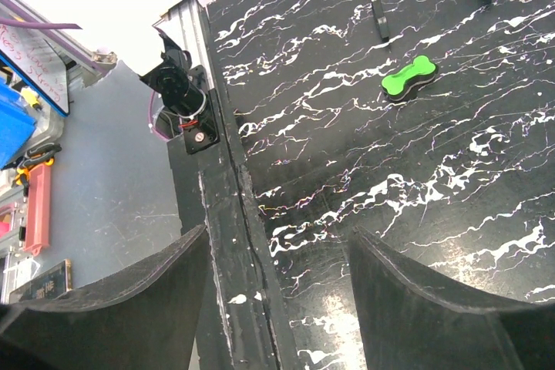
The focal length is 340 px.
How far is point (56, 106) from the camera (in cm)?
79.4
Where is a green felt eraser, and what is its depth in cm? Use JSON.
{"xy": [401, 84], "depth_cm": 48.2}
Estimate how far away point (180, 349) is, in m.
0.105
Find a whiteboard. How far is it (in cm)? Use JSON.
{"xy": [17, 44], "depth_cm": 74.8}
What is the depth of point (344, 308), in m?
0.434
